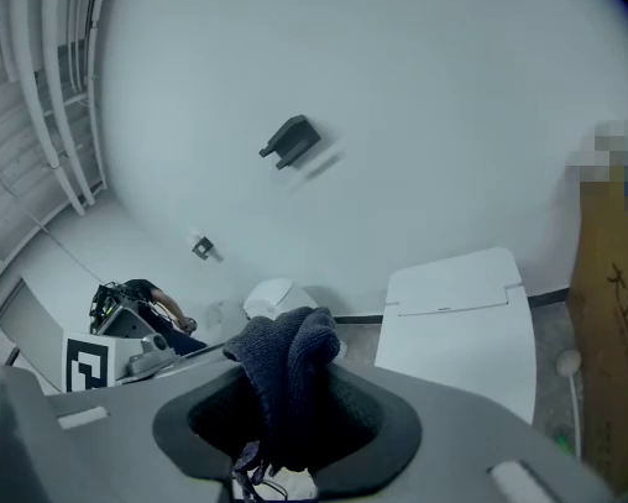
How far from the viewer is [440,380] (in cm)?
33.8

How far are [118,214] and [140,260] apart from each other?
0.684 meters

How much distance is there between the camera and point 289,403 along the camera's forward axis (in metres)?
0.072

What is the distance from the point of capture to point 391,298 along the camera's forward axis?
612mm

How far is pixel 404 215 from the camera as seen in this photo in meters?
0.647

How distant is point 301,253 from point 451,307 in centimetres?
73.5

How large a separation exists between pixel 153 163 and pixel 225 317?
1.423m

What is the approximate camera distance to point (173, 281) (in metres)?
1.829

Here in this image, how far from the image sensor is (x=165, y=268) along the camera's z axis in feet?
5.895

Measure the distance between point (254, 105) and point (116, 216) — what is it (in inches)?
93.84

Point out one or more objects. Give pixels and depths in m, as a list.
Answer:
- cloth (291, 368): 0.078 m

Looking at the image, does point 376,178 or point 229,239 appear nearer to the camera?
point 376,178

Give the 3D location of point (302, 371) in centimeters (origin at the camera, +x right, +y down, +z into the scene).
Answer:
(-0.4, 5.6, 7.8)

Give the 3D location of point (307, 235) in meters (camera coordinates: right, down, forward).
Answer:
(-0.032, -0.079, 0.905)

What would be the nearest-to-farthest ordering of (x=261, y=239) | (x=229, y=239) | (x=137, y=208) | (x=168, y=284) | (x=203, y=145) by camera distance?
1. (x=203, y=145)
2. (x=261, y=239)
3. (x=229, y=239)
4. (x=137, y=208)
5. (x=168, y=284)

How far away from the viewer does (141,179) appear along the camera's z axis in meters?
1.104

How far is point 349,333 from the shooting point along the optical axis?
1.241 meters

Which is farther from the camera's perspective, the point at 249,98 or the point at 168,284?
the point at 168,284
